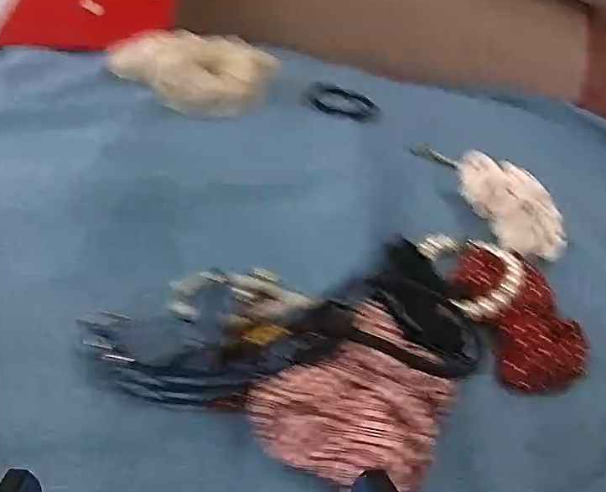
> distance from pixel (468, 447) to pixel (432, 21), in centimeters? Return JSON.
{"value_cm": 49.8}
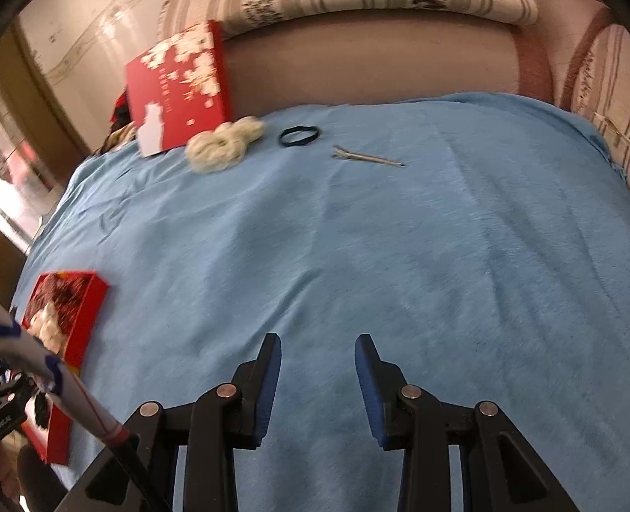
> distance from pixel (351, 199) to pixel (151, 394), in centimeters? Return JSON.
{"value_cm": 25.8}
